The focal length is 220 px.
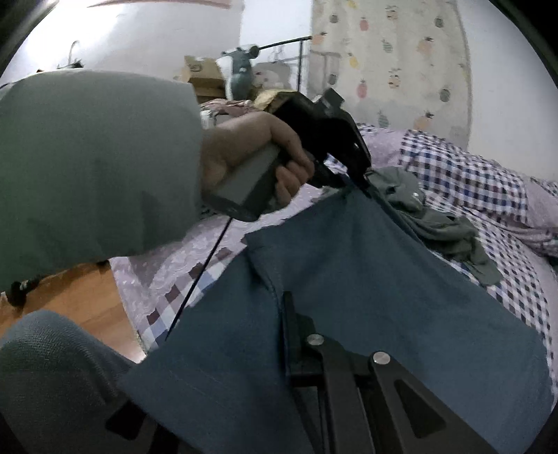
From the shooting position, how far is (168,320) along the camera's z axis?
0.792 feet

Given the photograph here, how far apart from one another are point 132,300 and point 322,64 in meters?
1.726

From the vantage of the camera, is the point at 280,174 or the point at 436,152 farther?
the point at 436,152

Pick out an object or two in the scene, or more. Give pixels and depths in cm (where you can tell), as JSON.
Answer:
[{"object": "blue-grey garment", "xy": [366, 279]}, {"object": "clothes rack", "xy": [300, 65], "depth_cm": 116.8}]

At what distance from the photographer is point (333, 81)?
114.7 cm

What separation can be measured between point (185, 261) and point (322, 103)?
275 millimetres

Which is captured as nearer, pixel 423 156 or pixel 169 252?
pixel 169 252

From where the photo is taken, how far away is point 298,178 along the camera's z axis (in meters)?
0.151

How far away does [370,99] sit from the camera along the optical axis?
3.430 ft

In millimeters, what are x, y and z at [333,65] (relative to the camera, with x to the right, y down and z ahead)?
(413, -1243, 1085)

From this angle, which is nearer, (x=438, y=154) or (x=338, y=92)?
(x=438, y=154)

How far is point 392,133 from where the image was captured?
2.528ft

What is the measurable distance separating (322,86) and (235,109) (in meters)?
0.676

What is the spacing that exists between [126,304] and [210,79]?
5.144ft

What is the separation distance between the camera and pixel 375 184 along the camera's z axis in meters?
0.476

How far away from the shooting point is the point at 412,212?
0.413m

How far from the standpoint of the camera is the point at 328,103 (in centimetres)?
16.0

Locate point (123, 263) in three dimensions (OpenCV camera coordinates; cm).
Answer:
(-27.5, 3.7, 31.8)
